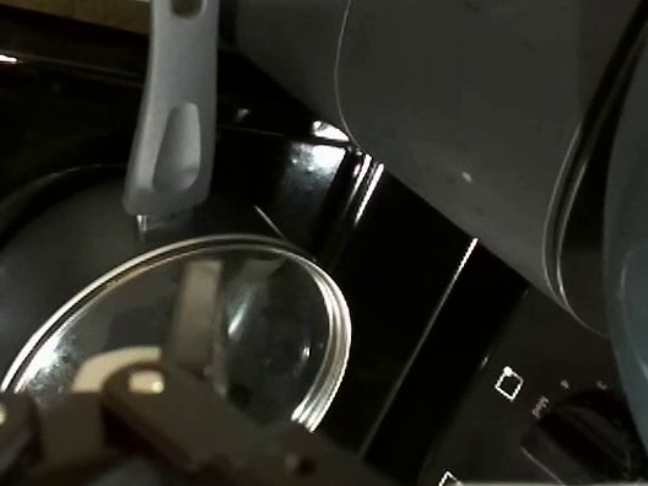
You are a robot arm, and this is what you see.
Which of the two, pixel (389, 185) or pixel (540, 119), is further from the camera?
Pixel (389, 185).
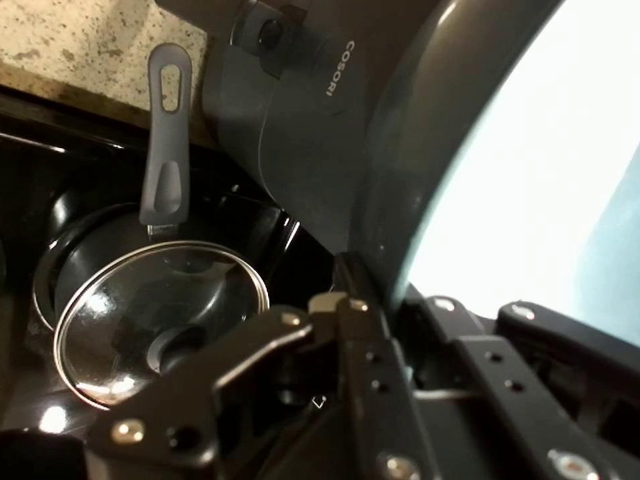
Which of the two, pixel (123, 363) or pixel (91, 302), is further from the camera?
Pixel (123, 363).
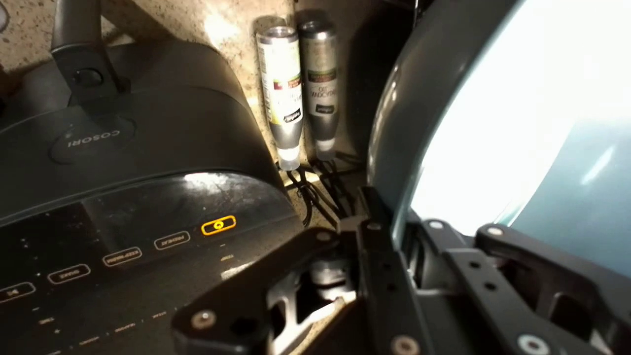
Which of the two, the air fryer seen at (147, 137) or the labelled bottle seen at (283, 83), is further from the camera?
The labelled bottle.
